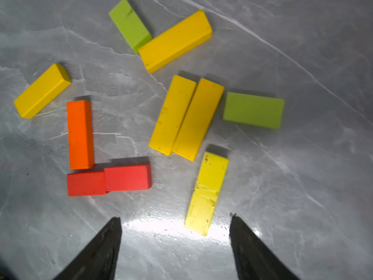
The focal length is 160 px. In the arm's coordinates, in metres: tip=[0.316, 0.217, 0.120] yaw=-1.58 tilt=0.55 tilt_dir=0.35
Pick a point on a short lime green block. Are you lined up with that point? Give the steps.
Short lime green block: at (253, 110)
Spot straight below the gripper: (188, 183)
Gap right in the image ≈ 0.074 m
Gap up in the image ≈ 0.083 m
Image right, in the arm's axes = (cos(yaw), sin(yaw)) = (cos(-1.58), sin(-1.58)) = (-0.009, -1.000)
Image up, in the arm's axes = (-sin(yaw), cos(yaw)) = (1.000, -0.009)
Move = gap right × image right + gap up × image up = 0.074 × (-0.009, -1.000) + 0.083 × (1.000, -0.009) = (0.082, -0.075) m
New position = tip + move = (0.316, 0.217) + (0.082, -0.075) = (0.398, 0.142) m
Length of the move = √(0.082² + (-0.075)²) = 0.111 m
Lined up (within 0.02 m)? 0.111 ≥ 0.02, so no
